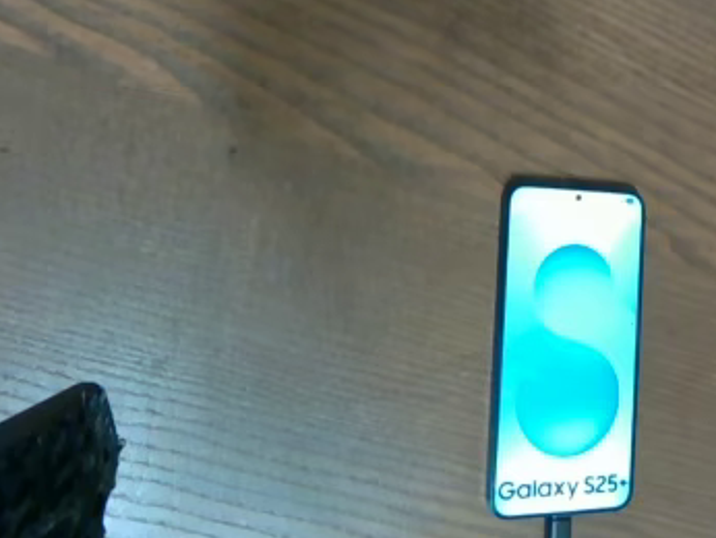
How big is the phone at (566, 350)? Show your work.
Physical size ≈ 15.9 cm
Edges: (558, 515), (575, 180)
Size in pixels = √((575 - 558)² + (515 - 180)²) = 335 px
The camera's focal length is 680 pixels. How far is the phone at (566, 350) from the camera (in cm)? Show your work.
Distance from the camera = focal length × physical size / size in pixels = 680 × 15.9 / 335 = 32.3 cm
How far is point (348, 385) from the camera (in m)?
0.297
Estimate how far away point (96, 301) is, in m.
0.268
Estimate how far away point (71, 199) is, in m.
0.267
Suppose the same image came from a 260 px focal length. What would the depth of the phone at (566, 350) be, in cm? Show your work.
Distance from the camera = focal length × physical size / size in pixels = 260 × 15.9 / 335 = 12.3 cm
